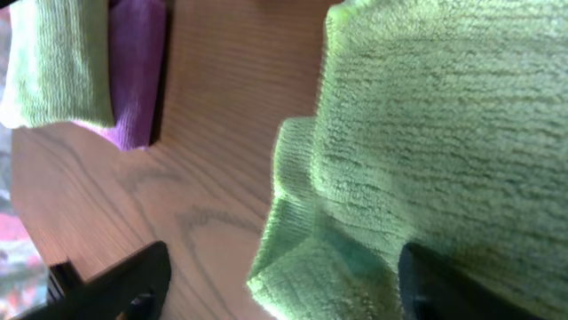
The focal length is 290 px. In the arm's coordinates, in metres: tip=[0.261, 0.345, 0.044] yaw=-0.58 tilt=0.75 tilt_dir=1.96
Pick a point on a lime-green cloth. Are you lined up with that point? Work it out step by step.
Lime-green cloth: pixel (56, 92)
Spot straight below the gripper: (351, 229)
Gap right in the image: about -0.171 m
Gap up in the image: about 0.073 m
Image right, in the arm's axes = (cos(yaw), sin(yaw)) = (cos(-0.58), sin(-0.58)) = (0.836, -0.548)
Image up, in the arm's axes = (-sin(yaw), cos(yaw)) = (0.548, 0.836)
Move = gap right * image right + gap up * image up = -0.171 * (0.836, -0.548) + 0.073 * (0.548, 0.836) = (-0.103, 0.155) m
Goal = tip + move = (0.261, 0.345) + (-0.103, 0.155) = (0.158, 0.500) m
Distance to move = sqrt((-0.103)^2 + 0.155^2) = 0.186 m
Lined up (within 0.02 m)? 0.186 >= 0.02, so no
